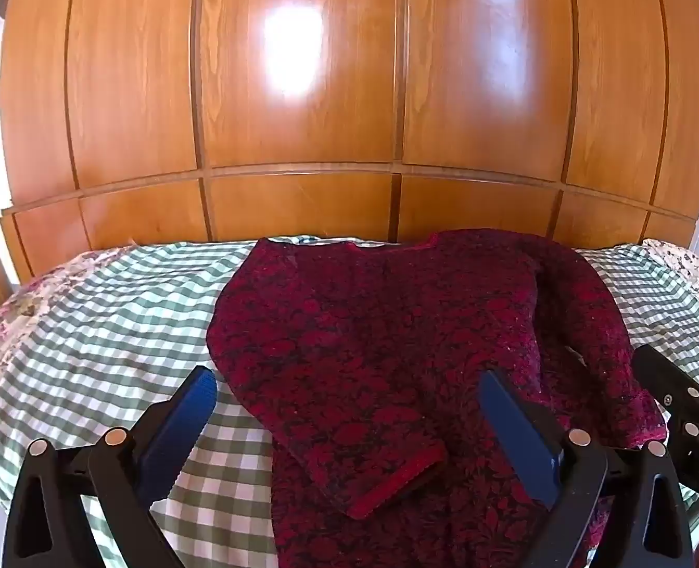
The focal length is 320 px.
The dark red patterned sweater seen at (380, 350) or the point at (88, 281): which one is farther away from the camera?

The point at (88, 281)

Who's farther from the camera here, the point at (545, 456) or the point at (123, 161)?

The point at (123, 161)

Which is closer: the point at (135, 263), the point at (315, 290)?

The point at (315, 290)

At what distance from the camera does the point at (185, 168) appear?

556 mm

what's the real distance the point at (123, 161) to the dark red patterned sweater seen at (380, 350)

658 mm

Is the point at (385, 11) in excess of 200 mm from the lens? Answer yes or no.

Yes

